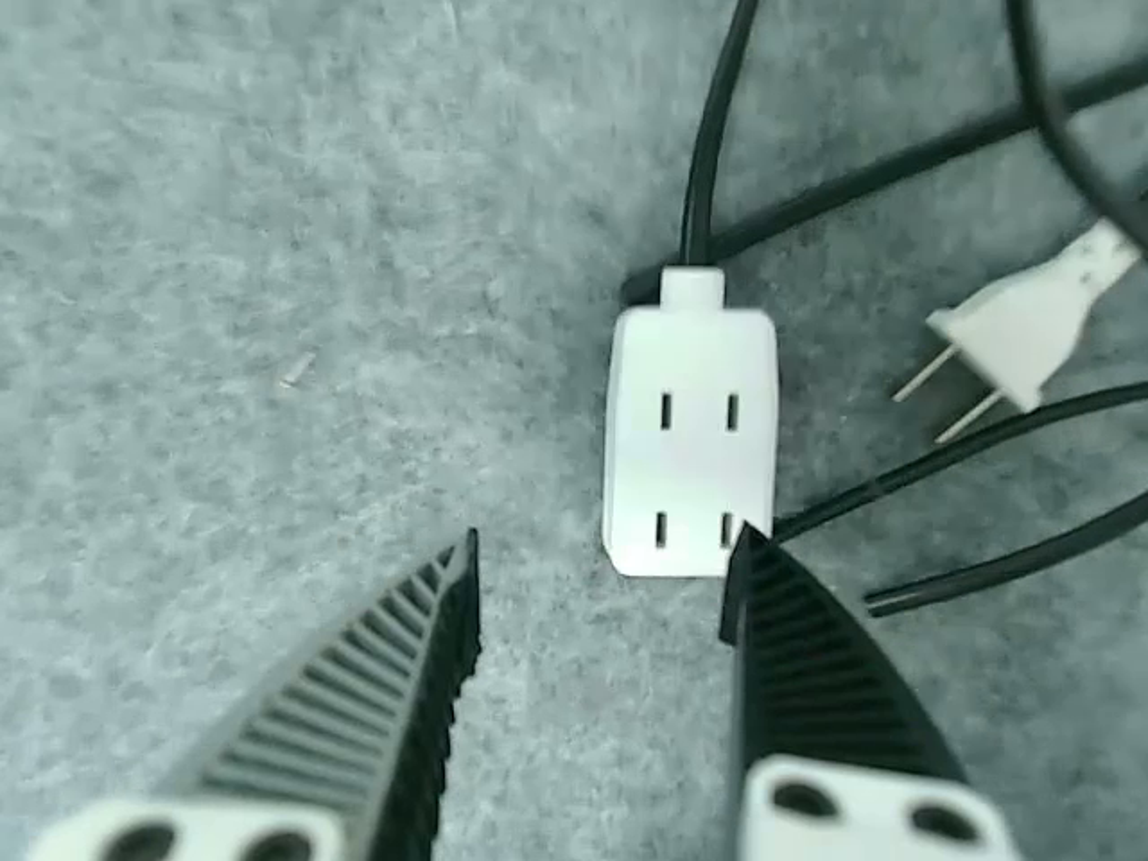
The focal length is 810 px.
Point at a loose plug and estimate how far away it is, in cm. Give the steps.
Pixel: (1017, 332)
Edge pixels: (991, 281), (1046, 380)
Size in pixels = sqrt((1046 - 991)**2 + (380 - 281)**2) = 113 px
True size ~ 2.1 cm
Depth = focal length * true size / size in pixels = 810 * 2.1 / 113 = 15.1 cm
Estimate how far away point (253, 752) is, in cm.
8.1
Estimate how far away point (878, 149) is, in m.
0.157
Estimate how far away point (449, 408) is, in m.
0.165
